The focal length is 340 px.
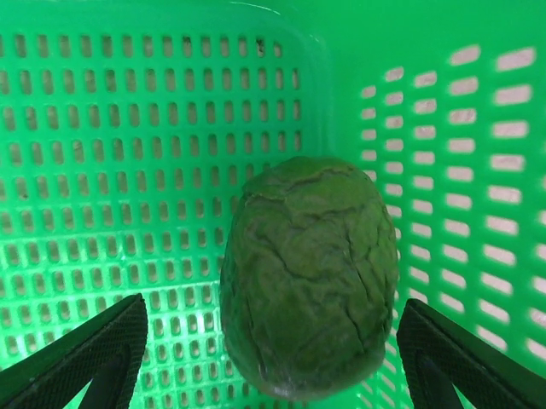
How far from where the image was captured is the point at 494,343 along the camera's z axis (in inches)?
3.30

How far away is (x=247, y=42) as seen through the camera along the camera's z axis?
11.9 centimetres

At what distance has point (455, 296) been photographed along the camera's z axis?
93 mm

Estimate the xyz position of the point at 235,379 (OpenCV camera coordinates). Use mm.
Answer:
(-15, 76, 143)

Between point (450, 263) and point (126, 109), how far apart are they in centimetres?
11.3

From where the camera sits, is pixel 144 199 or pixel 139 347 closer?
pixel 139 347

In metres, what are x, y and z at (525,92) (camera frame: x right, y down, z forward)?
(0.053, -0.023, 0.069)

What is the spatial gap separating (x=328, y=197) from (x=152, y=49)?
79 mm

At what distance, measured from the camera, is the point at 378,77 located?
10.8cm

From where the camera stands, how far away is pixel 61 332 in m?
0.127

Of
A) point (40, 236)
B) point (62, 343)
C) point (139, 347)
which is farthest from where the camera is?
point (40, 236)

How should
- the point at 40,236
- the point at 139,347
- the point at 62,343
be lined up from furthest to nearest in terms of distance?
the point at 40,236
the point at 139,347
the point at 62,343

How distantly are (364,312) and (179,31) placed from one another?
0.350 ft

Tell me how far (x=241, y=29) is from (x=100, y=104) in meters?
0.055

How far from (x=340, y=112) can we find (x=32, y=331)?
14.2cm

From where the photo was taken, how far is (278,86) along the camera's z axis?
12.5 centimetres

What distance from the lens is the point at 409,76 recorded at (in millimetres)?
96

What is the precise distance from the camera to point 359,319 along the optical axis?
0.281ft

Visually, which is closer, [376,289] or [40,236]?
[376,289]

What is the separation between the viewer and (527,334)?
76mm

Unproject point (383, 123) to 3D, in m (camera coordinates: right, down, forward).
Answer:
(0.037, -0.026, 0.110)

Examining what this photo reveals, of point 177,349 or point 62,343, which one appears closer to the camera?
point 62,343

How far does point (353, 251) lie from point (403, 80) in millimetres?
53
